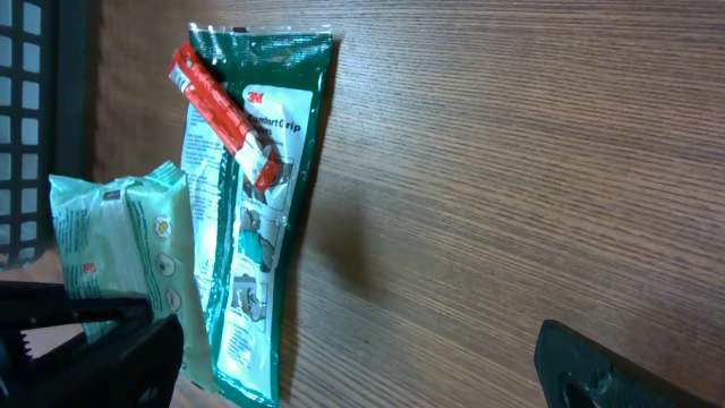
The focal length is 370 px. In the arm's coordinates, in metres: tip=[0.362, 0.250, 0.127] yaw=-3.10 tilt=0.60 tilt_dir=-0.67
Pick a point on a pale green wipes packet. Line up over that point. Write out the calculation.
Pale green wipes packet: pixel (119, 239)
Spot straight below the gripper: (467, 252)
Error right in the image ≈ -0.151 m
Error up in the image ≈ 0.011 m
Image right, in the arm's axes = (cos(yaw), sin(yaw)) = (cos(-3.10), sin(-3.10)) = (-0.999, -0.042)
Image up, in the arm's axes = (-sin(yaw), cos(yaw)) = (0.042, -0.999)
Move = error right × image right + error up × image up = -0.151 × (-0.999, -0.042) + 0.011 × (0.042, -0.999) = (0.151, -0.005) m
New position = tip + move = (0.362, 0.250) + (0.151, -0.005) = (0.513, 0.245) m
Distance to move = √(0.151² + (-0.005)²) = 0.151 m
Lined up to begin with (within 0.02 m)? 0.151 ≥ 0.02, so no
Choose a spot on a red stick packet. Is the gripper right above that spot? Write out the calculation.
Red stick packet: pixel (221, 113)
Spot straight below the gripper: (467, 252)
Error right in the image ≈ -0.176 m
Error up in the image ≈ 0.091 m
Image right, in the arm's axes = (cos(yaw), sin(yaw)) = (cos(-3.10), sin(-3.10)) = (-0.999, -0.042)
Image up, in the arm's axes = (-sin(yaw), cos(yaw)) = (0.042, -0.999)
Move = error right × image right + error up × image up = -0.176 × (-0.999, -0.042) + 0.091 × (0.042, -0.999) = (0.180, -0.084) m
New position = tip + move = (0.362, 0.250) + (0.180, -0.084) = (0.542, 0.166) m
Distance to move = √(0.180² + (-0.084)²) = 0.199 m
Lined up (within 0.02 m)? 0.199 ≥ 0.02, so no
